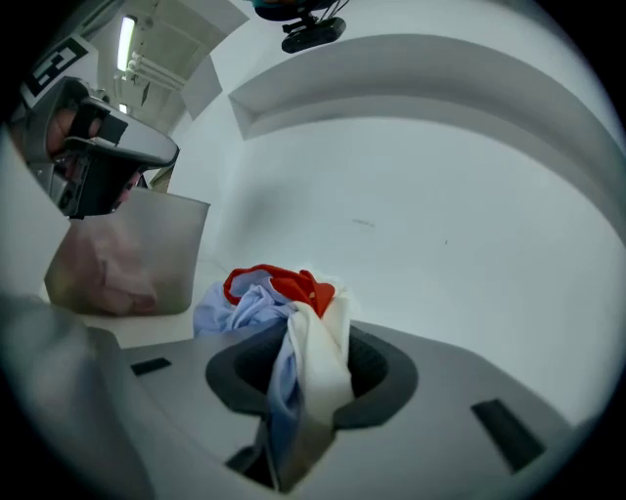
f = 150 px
1. depth of the point at (414,284)
A: 2.1 in
B: 9.9 in
C: 4.5 in
B: 9.9 in
2. Need the closer of the point at (292,178) and the point at (369,191) to the camera.
A: the point at (369,191)
B: the point at (292,178)
A: the point at (369,191)
3. Camera-to-point at (304,245) range?
A: 14.4 in
B: 29.1 in
C: 7.2 in
A: 14.4 in
4. Could you estimate how far the point at (399,306) is from the camera?
A: 5.4 in
B: 10.3 in
C: 19.6 in
B: 10.3 in
5. Based on this photo, what's the distance between the point at (304,245) and the point at (292,178)?
A: 7.8 in
B: 5.0 in
A: 7.8 in
6. Can you tell me whether the point at (432,219) or the point at (368,175) is closer to the camera?
A: the point at (368,175)
B: the point at (432,219)
B: the point at (432,219)
7. What distance separates the point at (369,191) from the point at (414,284)?
A: 17.6 in
B: 4.0 in
C: 8.4 in
D: 1.9 in
C: 8.4 in
